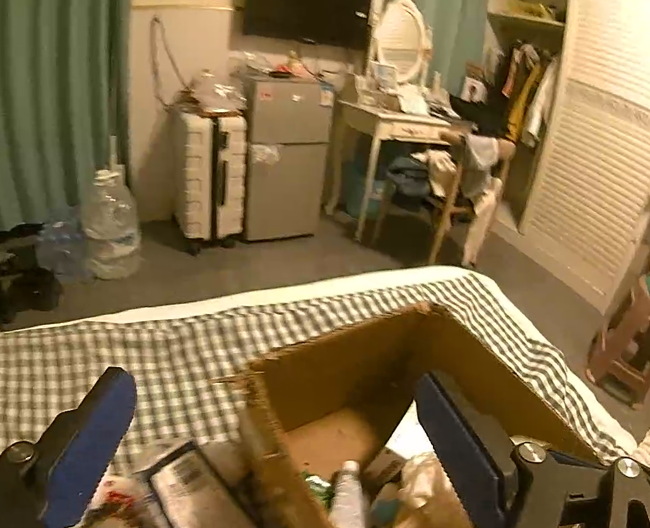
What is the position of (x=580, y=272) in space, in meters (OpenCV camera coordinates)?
(1.524, 0.043, 1.940)

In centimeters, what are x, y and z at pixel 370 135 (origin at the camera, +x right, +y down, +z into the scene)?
(24.0, -64.3, 187.7)

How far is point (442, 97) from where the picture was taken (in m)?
2.152

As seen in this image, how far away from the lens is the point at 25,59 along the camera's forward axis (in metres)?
1.227

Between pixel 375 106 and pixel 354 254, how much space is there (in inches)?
30.98

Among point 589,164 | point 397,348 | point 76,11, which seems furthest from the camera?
point 589,164

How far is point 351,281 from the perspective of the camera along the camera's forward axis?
0.650m

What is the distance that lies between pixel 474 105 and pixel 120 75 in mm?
2115

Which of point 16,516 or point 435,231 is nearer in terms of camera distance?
point 16,516

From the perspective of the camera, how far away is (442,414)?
0.103 m

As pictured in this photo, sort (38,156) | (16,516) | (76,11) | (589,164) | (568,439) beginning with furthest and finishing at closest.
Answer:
1. (589,164)
2. (38,156)
3. (76,11)
4. (568,439)
5. (16,516)

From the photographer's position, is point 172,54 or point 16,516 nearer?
point 16,516

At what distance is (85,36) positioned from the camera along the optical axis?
1340 mm

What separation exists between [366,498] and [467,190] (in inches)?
60.32

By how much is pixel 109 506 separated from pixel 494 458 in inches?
14.40

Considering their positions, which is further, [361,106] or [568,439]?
[361,106]

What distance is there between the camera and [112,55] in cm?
144.4

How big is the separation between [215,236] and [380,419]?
147.7 cm

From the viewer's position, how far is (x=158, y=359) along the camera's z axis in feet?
1.445

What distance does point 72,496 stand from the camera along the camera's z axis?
6.5cm

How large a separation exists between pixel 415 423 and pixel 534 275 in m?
2.047

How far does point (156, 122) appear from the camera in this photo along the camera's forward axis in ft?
5.577

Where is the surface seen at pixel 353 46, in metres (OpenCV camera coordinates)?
(0.189, -1.184, 1.897)
